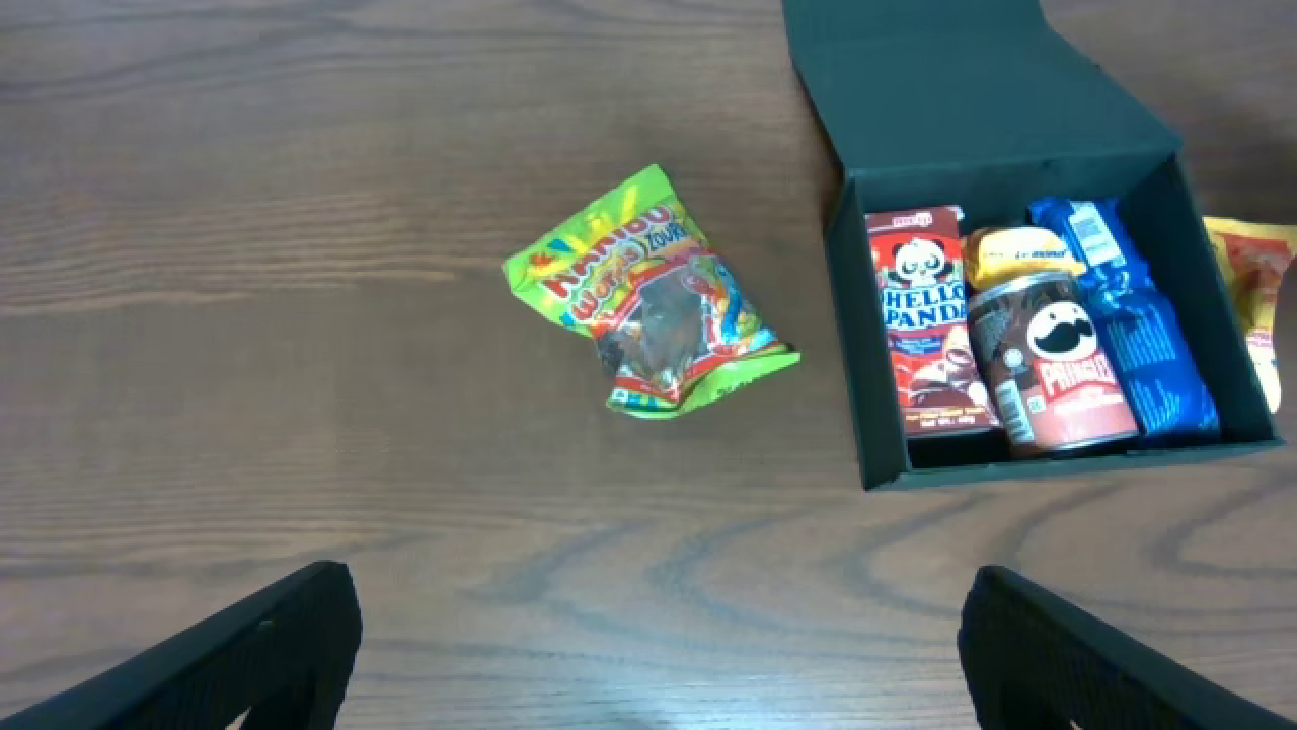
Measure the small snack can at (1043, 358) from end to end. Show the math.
Actual size ≈ 10.1 cm
Opposite edges: (1014, 280), (1078, 448)
Size in pixels = √((1078 - 1014)² + (448 - 280)²) = 180 px
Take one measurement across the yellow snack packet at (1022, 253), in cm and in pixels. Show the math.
Actual size ≈ 5.8 cm
Opposite edges: (966, 263), (1066, 246)
Size in pixels = √((1066 - 966)² + (263 - 246)²) = 101 px
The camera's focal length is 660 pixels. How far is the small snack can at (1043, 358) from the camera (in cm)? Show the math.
Distance from the camera = focal length · actual size / size in pixels = 660 · 10.1 / 180 = 37.0 cm
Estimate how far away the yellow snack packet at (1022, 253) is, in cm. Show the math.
Distance from the camera = focal length · actual size / size in pixels = 660 · 5.8 / 101 = 37.9 cm
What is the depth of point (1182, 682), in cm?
6.2
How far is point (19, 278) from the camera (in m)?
0.51
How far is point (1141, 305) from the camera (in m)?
0.39
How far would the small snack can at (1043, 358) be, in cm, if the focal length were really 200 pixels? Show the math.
Distance from the camera = focal length · actual size / size in pixels = 200 · 10.1 / 180 = 11.2 cm
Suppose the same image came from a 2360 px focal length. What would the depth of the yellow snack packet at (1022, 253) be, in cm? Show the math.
Distance from the camera = focal length · actual size / size in pixels = 2360 · 5.8 / 101 = 135.5 cm
